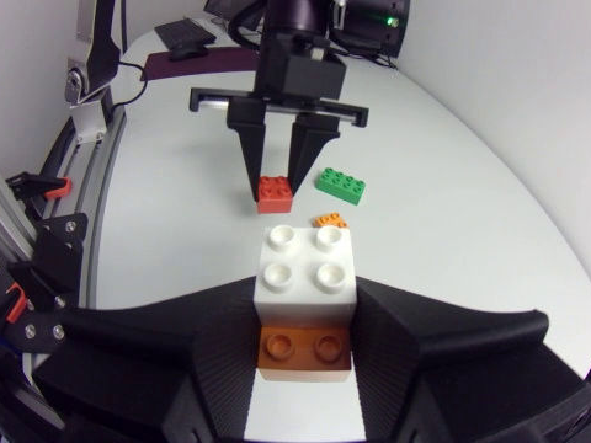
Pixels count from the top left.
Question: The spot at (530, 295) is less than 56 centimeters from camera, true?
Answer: Yes

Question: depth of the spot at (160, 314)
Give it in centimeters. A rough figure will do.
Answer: ~5 centimeters

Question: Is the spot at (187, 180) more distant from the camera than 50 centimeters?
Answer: No

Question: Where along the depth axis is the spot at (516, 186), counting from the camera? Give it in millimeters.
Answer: ~523 millimeters

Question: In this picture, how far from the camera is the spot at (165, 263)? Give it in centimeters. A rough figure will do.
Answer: ~28 centimeters

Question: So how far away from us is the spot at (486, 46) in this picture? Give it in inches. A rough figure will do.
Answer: ~21 inches

